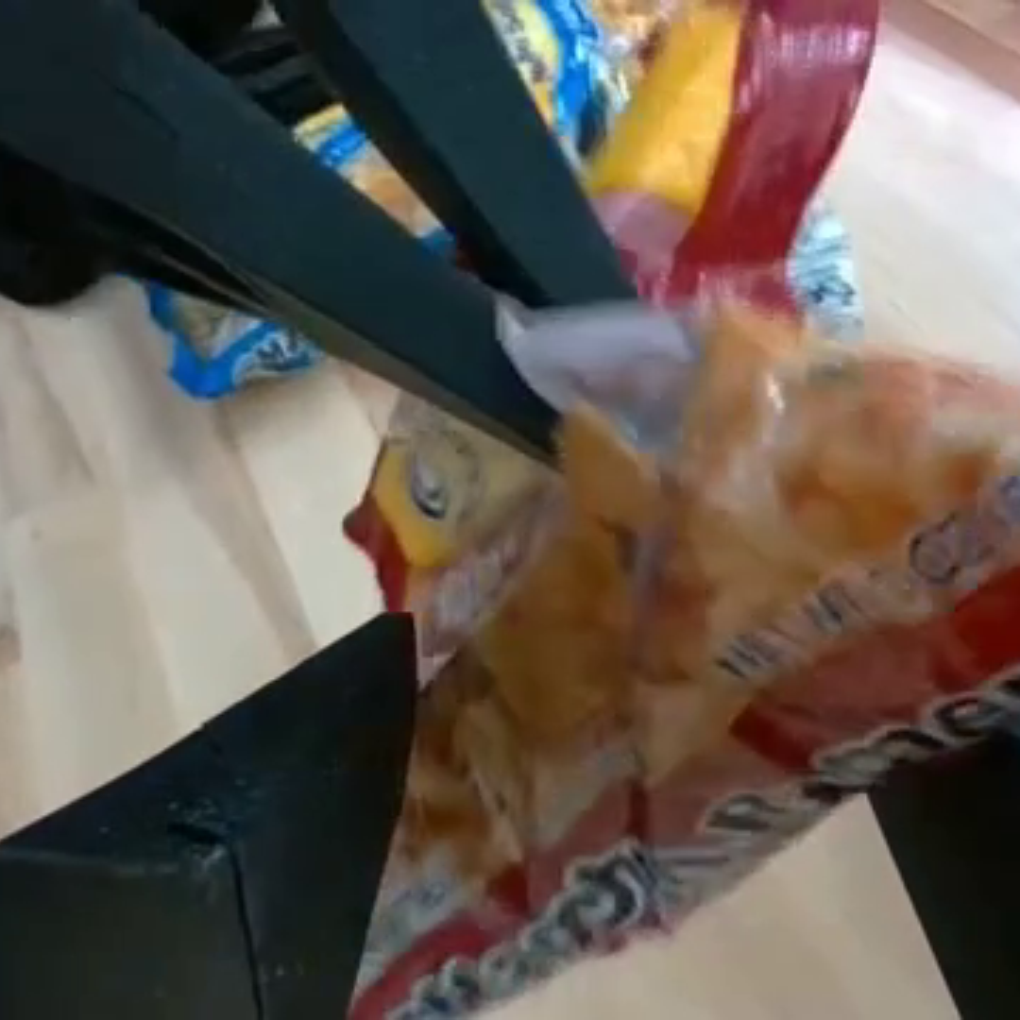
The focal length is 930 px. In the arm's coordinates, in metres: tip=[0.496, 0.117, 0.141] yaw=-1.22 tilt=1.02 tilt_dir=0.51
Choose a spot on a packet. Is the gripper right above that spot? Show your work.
Packet: pixel (797, 593)
Where the gripper would land: (651, 664)
Offset right in the image ≈ 0.017 m
Offset up in the image ≈ -0.016 m, after correcting for the viewing angle (in raw pixels, the point is above the landing spot)
Image right, in the arm's axes = (cos(yaw), sin(yaw)) = (cos(-1.22), sin(-1.22)) = (0.344, -0.939)
Image up, in the arm's axes = (-sin(yaw), cos(yaw)) = (0.939, 0.344)
Move = offset right · image right + offset up · image up = 0.017 · (0.344, -0.939) + (-0.016) · (0.939, 0.344) = (-0.009, -0.021) m
New position = tip + move = (0.496, 0.117) + (-0.009, -0.021) = (0.487, 0.096) m
Length of the move = √((-0.009)² + (-0.021)²) = 0.023 m
Lined up (within 0.02 m)? 0.023 ≥ 0.02, so no
